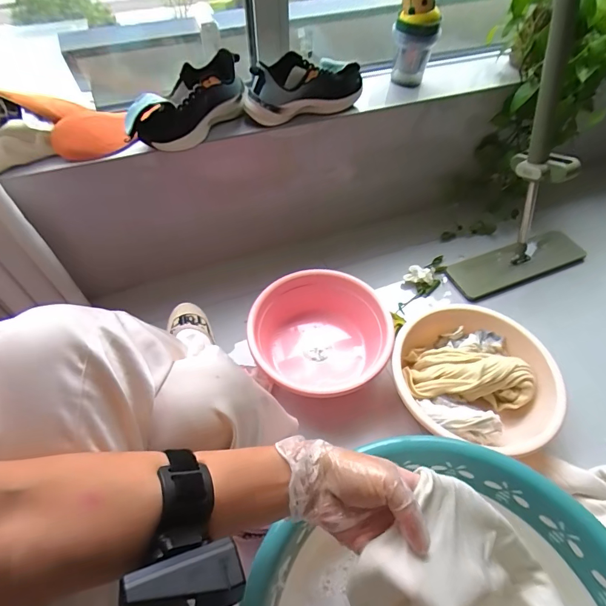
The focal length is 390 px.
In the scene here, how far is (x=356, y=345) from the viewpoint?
910mm

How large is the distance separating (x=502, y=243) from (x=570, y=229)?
0.307 m

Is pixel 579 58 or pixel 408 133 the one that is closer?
pixel 579 58

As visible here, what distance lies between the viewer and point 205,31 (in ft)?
3.401

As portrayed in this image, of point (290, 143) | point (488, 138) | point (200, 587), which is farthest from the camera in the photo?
point (290, 143)

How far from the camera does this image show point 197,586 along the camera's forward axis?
0.230 meters

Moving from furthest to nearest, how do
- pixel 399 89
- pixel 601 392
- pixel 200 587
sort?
pixel 399 89 → pixel 601 392 → pixel 200 587

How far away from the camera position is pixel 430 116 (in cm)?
117.1

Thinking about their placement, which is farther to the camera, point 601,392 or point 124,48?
point 124,48

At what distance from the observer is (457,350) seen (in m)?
0.830

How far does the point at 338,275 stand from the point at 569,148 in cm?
77.3

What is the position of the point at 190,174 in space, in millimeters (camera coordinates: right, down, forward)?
(-319, -363, 1095)

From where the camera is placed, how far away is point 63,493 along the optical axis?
232 mm

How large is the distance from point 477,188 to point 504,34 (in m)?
0.391

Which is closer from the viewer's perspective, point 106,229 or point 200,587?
point 200,587

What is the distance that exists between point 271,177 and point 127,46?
52.2 cm

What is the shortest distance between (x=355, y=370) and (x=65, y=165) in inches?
28.86

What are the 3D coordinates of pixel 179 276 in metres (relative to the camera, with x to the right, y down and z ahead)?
(-0.333, -0.071, 1.044)

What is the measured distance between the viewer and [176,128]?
28.89 inches

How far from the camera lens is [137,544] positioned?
23.9 cm

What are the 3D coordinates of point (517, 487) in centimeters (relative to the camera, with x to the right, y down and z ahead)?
(22.2, 19.1, 40.1)

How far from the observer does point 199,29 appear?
3.414 feet

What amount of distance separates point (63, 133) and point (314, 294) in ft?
1.947
